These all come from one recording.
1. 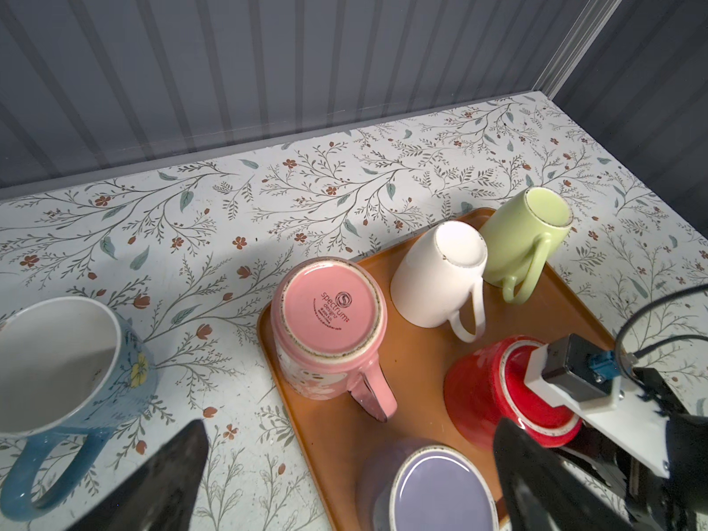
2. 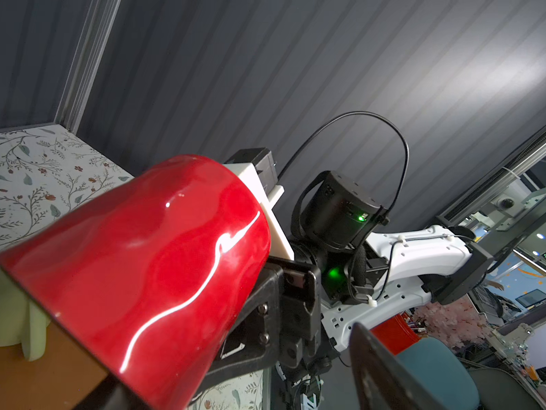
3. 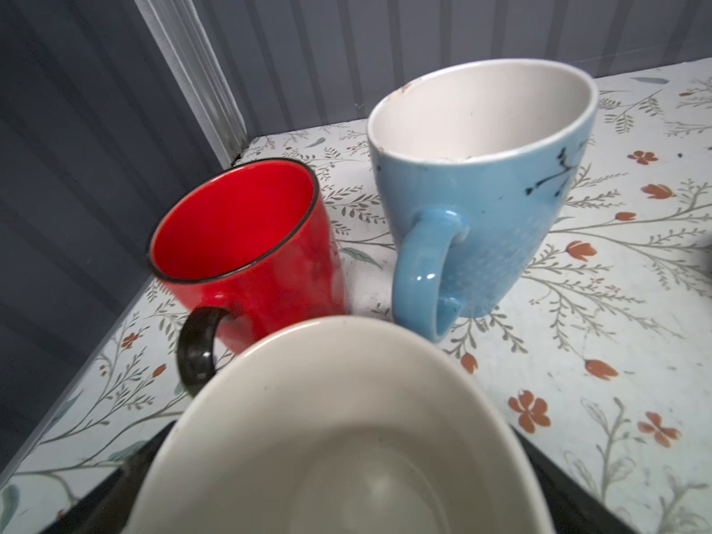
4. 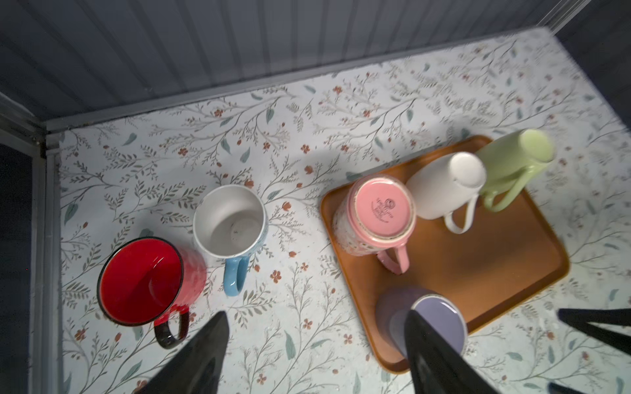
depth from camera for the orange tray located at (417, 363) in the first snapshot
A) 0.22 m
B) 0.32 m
B) 0.32 m
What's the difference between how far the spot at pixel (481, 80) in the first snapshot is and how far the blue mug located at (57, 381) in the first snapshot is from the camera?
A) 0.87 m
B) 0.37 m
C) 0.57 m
B) 0.37 m
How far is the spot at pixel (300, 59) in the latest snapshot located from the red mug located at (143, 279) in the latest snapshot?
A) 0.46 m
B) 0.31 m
A) 0.46 m
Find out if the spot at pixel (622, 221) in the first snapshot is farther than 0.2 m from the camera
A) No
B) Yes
B) Yes
